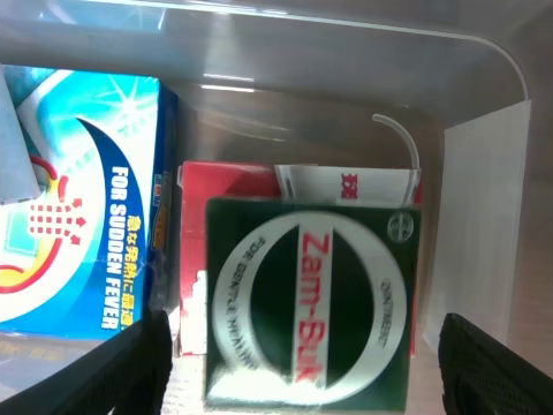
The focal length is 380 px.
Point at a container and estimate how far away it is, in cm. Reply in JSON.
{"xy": [283, 69], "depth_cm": 15.8}
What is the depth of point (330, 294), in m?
0.11
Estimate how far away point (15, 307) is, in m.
0.14
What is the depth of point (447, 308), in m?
0.17
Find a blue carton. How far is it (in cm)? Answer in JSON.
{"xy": [51, 261], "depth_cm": 14.3}
